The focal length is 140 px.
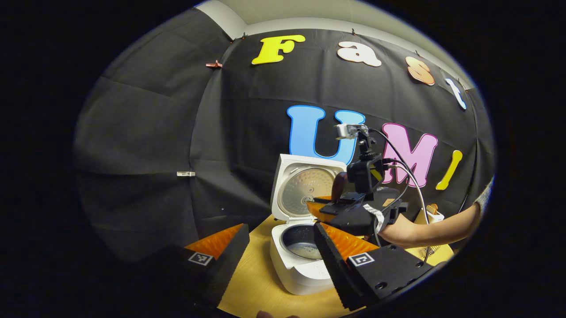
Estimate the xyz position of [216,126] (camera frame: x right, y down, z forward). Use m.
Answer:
(-0.347, -0.209, 0.656)

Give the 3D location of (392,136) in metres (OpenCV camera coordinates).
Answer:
(0.483, -0.128, 0.474)

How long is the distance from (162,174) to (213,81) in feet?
1.989

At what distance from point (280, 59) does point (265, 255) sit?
3.205ft

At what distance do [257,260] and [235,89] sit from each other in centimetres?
86.7

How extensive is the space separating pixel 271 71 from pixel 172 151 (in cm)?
64.0

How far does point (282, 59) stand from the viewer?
1.806 feet

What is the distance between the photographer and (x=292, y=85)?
0.564m

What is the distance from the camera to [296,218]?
45.3cm

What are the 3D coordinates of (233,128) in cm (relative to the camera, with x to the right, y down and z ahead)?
(-24.9, -19.4, 66.8)

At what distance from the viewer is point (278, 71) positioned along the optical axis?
56.6cm

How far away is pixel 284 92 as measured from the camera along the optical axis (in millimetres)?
577

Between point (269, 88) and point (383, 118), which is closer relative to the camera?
point (383, 118)

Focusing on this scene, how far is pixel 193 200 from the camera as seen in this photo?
0.595 metres

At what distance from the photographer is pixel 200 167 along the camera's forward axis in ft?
2.072

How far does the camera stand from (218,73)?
60.5 centimetres

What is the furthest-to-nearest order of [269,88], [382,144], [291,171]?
[269,88]
[382,144]
[291,171]

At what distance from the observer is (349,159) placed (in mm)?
563

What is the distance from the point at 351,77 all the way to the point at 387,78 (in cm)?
19.8

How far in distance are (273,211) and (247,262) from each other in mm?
222

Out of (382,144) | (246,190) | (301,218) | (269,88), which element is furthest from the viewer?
(246,190)

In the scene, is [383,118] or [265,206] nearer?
[383,118]

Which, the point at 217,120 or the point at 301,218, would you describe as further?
the point at 217,120
